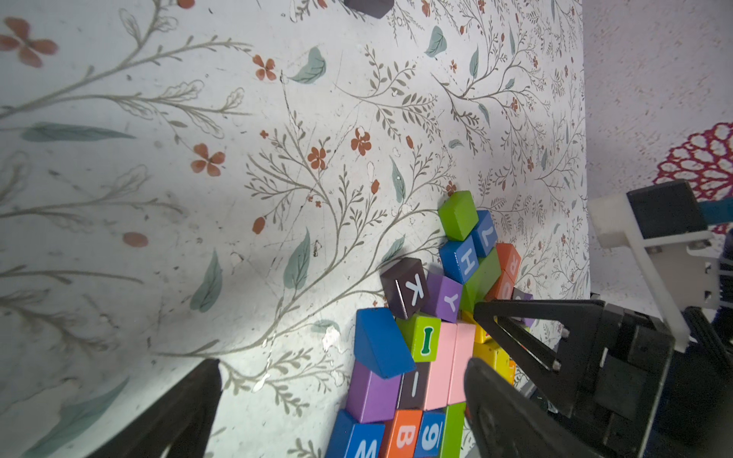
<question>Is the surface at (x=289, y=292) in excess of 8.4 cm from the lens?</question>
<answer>yep</answer>
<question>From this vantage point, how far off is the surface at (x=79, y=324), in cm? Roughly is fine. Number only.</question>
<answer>10</answer>
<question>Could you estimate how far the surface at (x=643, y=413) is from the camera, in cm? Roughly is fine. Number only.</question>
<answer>14</answer>
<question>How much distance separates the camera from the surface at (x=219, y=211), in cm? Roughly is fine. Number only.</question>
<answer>12</answer>
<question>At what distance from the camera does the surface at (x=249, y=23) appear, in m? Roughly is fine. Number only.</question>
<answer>0.13</answer>
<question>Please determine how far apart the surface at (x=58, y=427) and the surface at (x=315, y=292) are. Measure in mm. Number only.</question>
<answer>110</answer>
